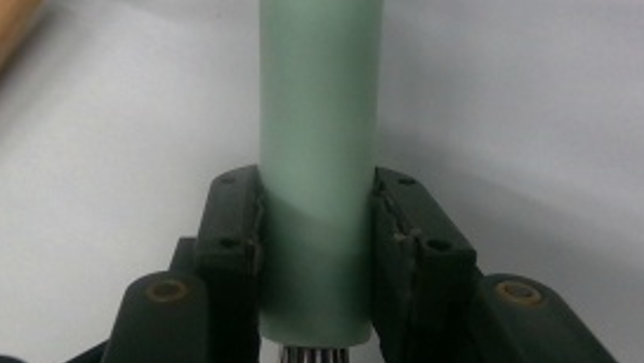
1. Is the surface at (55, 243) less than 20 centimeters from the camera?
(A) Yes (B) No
A
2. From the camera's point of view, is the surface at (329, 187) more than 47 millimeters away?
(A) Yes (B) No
A
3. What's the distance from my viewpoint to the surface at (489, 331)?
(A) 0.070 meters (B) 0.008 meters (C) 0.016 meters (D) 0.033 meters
A
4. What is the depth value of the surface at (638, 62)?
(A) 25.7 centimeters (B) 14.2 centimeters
B
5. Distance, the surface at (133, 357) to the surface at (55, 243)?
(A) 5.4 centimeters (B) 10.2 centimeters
B
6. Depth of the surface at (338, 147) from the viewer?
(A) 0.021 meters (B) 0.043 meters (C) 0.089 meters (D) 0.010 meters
C
